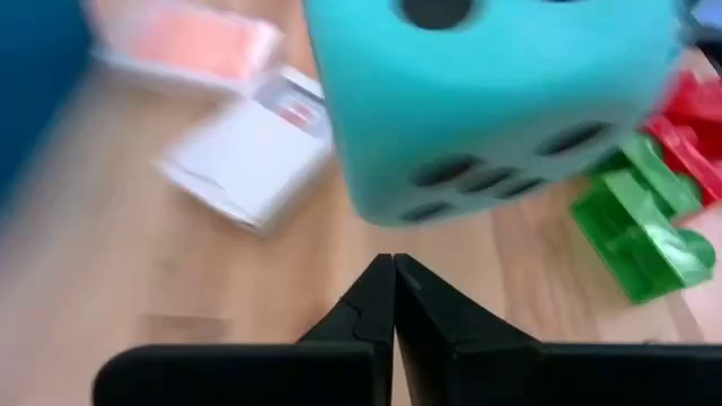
Determine whether the spot at (86, 166) is located at a distance greater than 0.4 m from the camera. True or false?
false
Determine whether the spot at (531, 220) is located at a distance greater than 0.1 m from the camera. True or false?
true
Determine whether the spot at (205, 133) is located at a distance greater than 0.09 m from the camera. True or false?
true
Determine whether the spot at (44, 314) is located at a distance greater than 0.32 m from the camera. True or false?
false
Determine whether the spot at (73, 125) is located at a distance greater than 0.4 m from the camera. True or false?
false
Determine whether the spot at (222, 280) is located at a distance greater than 0.4 m from the camera. True or false?
false
